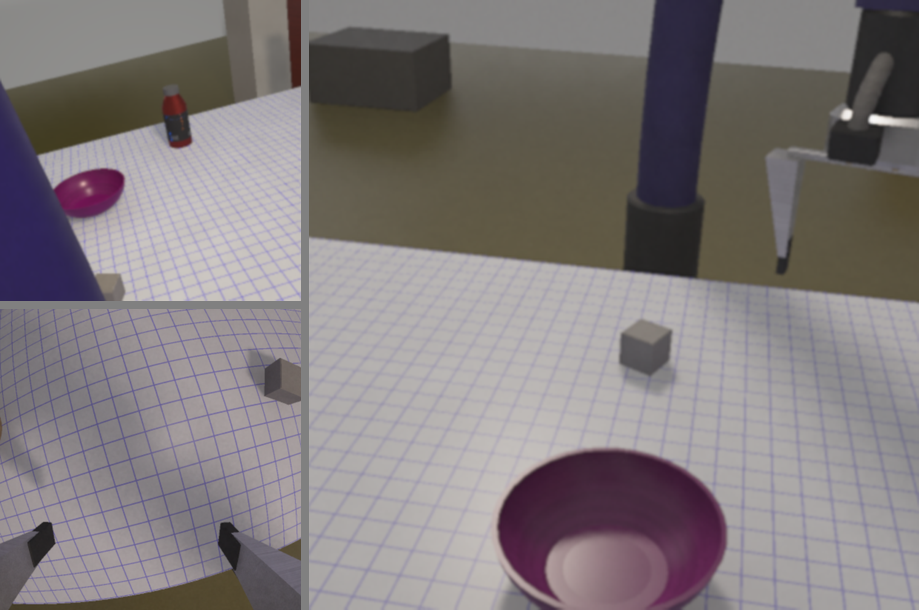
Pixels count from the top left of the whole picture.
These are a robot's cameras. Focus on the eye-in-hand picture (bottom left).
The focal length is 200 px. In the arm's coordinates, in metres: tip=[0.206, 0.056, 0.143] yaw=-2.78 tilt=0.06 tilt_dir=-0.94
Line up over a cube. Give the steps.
Cube: at (284, 381)
Where the gripper would land: (139, 514)
Offset right in the picture: about 0.121 m
Offset up in the picture: about 0.114 m
Picture right, in the arm's axes = (cos(yaw), sin(yaw)) = (cos(-2.78), sin(-2.78)) = (-0.935, -0.354)
Picture up, in the arm's axes = (-sin(yaw), cos(yaw)) = (0.354, -0.935)
Move = offset right * picture right + offset up * picture up = 0.121 * (-0.935, -0.354) + 0.114 * (0.354, -0.935) = (-0.073, -0.149) m
Goal = tip + move = (0.206, 0.056) + (-0.073, -0.149) = (0.133, -0.093) m
Distance to move = sqrt((-0.073)^2 + (-0.149)^2) = 0.166 m
Lined up before moving (within 0.02 m)? 0.166 >= 0.02, so no
